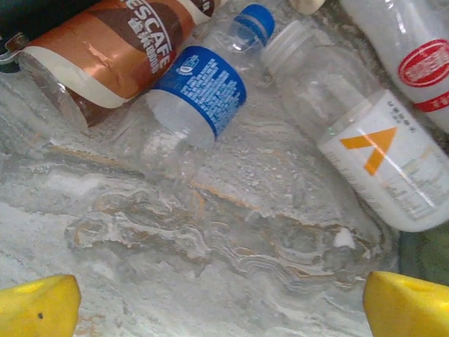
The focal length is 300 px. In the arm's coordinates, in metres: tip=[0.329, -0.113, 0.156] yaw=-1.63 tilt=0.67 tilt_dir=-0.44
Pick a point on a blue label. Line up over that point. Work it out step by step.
Blue label: pixel (200, 77)
Where the gripper would land: (167, 253)
Error right in the picture ≈ 0.010 m
Error up in the picture ≈ 0.111 m
Picture right, in the arm's axes = (cos(yaw), sin(yaw)) = (cos(-1.63), sin(-1.63)) = (-0.059, -0.998)
Picture up, in the arm's axes = (-sin(yaw), cos(yaw)) = (0.998, -0.059)
Move = error right × picture right + error up × picture up = 0.010 × (-0.059, -0.998) + 0.111 × (0.998, -0.059) = (0.110, -0.017) m
New position = tip + move = (0.329, -0.113) + (0.110, -0.017) = (0.439, -0.130) m
Distance to move = √(0.110² + (-0.017)²) = 0.111 m
Lined up before moving (within 0.02 m)? 0.111 ≥ 0.02, so no
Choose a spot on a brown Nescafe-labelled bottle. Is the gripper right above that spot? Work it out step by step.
Brown Nescafe-labelled bottle: pixel (91, 64)
Where the gripper would land: (167, 253)
Error right in the picture ≈ -0.052 m
Error up in the picture ≈ 0.107 m
Picture right, in the arm's axes = (cos(yaw), sin(yaw)) = (cos(-1.63), sin(-1.63)) = (-0.059, -0.998)
Picture up, in the arm's axes = (-sin(yaw), cos(yaw)) = (0.998, -0.059)
Move = error right × picture right + error up × picture up = -0.052 × (-0.059, -0.998) + 0.107 × (0.998, -0.059) = (0.110, 0.046) m
New position = tip + move = (0.329, -0.113) + (0.110, 0.046) = (0.439, -0.067) m
Distance to move = √(0.110² + 0.046²) = 0.119 m
Lined up (within 0.02 m)? 0.119 ≥ 0.02, so no
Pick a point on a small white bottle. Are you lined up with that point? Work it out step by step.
Small white bottle: pixel (359, 124)
Where the gripper would land: (167, 253)
Error right in the picture ≈ 0.125 m
Error up in the picture ≈ 0.092 m
Picture right, in the arm's axes = (cos(yaw), sin(yaw)) = (cos(-1.63), sin(-1.63)) = (-0.059, -0.998)
Picture up, in the arm's axes = (-sin(yaw), cos(yaw)) = (0.998, -0.059)
Move = error right × picture right + error up × picture up = 0.125 × (-0.059, -0.998) + 0.092 × (0.998, -0.059) = (0.084, -0.130) m
New position = tip + move = (0.329, -0.113) + (0.084, -0.130) = (0.413, -0.243) m
Distance to move = √(0.084² + (-0.130)²) = 0.155 m
Lined up (within 0.02 m)? 0.155 ≥ 0.02, so no
